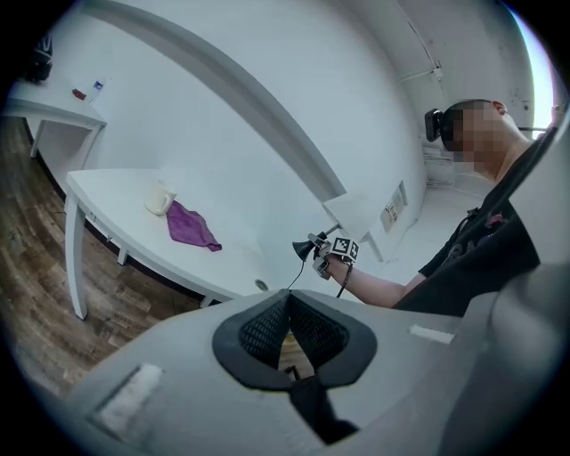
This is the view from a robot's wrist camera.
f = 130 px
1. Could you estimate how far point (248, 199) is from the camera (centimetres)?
Somewhere near 84.0 centimetres.
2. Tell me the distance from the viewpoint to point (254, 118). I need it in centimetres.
Estimated at 69.3 centimetres.
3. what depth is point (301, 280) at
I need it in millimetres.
It's 1277 millimetres away.
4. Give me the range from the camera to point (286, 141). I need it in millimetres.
It's 809 millimetres away.
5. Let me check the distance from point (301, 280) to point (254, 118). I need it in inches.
It's about 54.4 inches.
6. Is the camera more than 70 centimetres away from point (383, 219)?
yes
